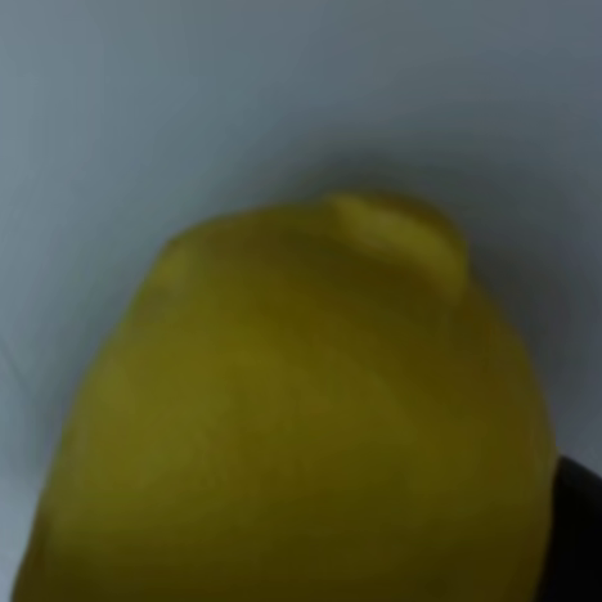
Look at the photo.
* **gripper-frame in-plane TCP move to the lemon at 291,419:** right: 3 mm, then up: 29 mm
